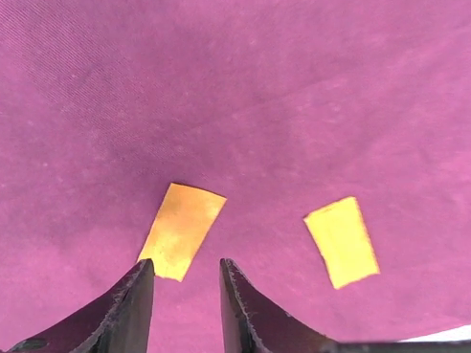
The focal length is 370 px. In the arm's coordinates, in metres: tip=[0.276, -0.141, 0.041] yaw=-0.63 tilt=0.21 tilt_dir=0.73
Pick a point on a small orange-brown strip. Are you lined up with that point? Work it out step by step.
Small orange-brown strip: at (188, 212)
Going straight down, the gripper lands at: (186, 222)
Error right in the picture ≈ 0.001 m
Error up in the picture ≈ 0.006 m
Picture right, in the arm's axes = (cos(yaw), sin(yaw)) = (cos(-0.63), sin(-0.63)) = (0.808, -0.589)
Picture up, in the arm's axes = (-sin(yaw), cos(yaw)) = (0.589, 0.808)
Move = error right × picture right + error up × picture up = 0.001 × (0.808, -0.589) + 0.006 × (0.589, 0.808) = (0.004, 0.004) m
Goal = tip + move = (0.276, -0.141) + (0.004, 0.004) = (0.280, -0.137) m
Length of the move = √(0.004² + 0.004²) = 0.006 m
Lined up (within 0.02 m)? 0.006 < 0.02, so yes
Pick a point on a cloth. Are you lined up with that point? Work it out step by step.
Cloth: at (62, 93)
Going straight down, the gripper lands at: (186, 222)
Error right in the picture ≈ -0.042 m
Error up in the picture ≈ 0.061 m
Picture right, in the arm's axes = (cos(yaw), sin(yaw)) = (cos(-0.63), sin(-0.63)) = (0.808, -0.589)
Picture up, in the arm's axes = (-sin(yaw), cos(yaw)) = (0.589, 0.808)
Move = error right × picture right + error up × picture up = -0.042 × (0.808, -0.589) + 0.061 × (0.589, 0.808) = (0.002, 0.074) m
Goal = tip + move = (0.276, -0.141) + (0.002, 0.074) = (0.278, -0.067) m
Length of the move = √(0.002² + 0.074²) = 0.074 m
Lined up (within 0.02 m)? 0.074 ≥ 0.02, so no
